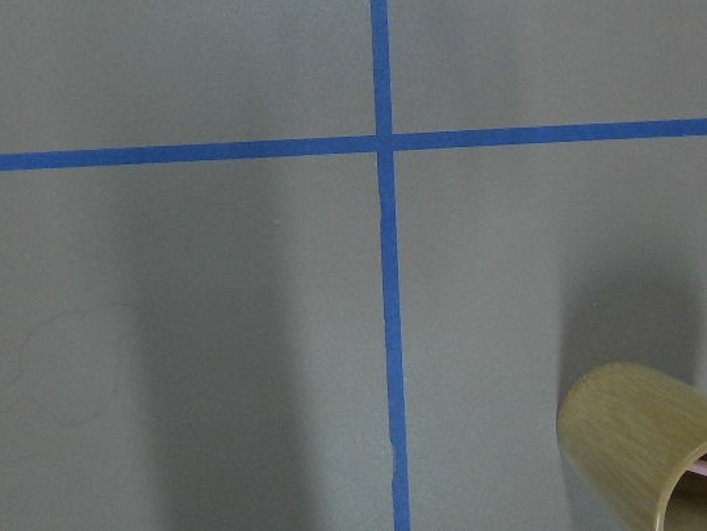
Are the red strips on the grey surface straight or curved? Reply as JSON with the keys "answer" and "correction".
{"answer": "straight", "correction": "The strips are blue, not red."}

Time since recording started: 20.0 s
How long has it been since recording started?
20.0 s

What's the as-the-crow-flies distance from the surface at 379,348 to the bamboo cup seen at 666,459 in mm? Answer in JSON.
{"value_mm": 168}

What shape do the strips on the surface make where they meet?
A cross

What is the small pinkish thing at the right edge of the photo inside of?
A tan cup-like object

